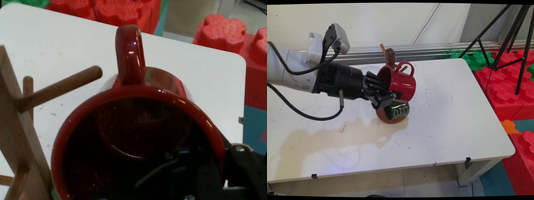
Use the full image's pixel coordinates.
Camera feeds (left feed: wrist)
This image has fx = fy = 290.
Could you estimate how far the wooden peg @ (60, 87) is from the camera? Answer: 20.1 centimetres.
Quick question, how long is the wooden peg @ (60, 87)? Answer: 6.5 centimetres.
